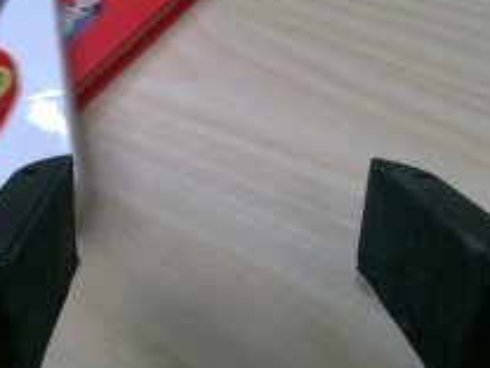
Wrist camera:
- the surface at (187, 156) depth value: 14.8 centimeters.
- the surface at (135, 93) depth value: 16.0 centimeters.
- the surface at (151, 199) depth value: 14.1 centimeters.
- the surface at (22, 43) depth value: 14.0 centimeters.
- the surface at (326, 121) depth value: 15.5 centimeters.
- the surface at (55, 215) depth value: 8.0 centimeters.
